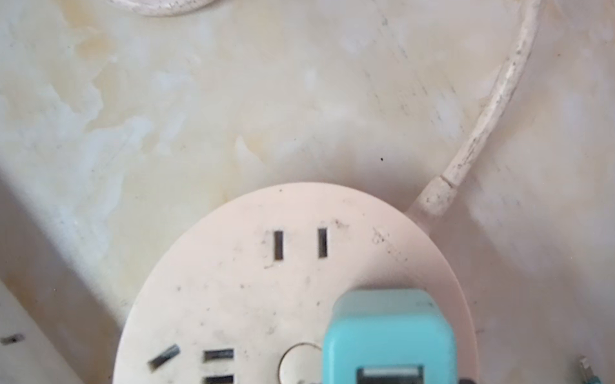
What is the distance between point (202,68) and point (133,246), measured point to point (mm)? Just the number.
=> 64
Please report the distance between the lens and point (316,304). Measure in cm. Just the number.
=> 12.8
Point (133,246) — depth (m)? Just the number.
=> 0.164
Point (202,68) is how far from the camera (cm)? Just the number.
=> 16.8
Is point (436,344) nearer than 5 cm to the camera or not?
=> No.
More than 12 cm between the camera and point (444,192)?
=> Yes.
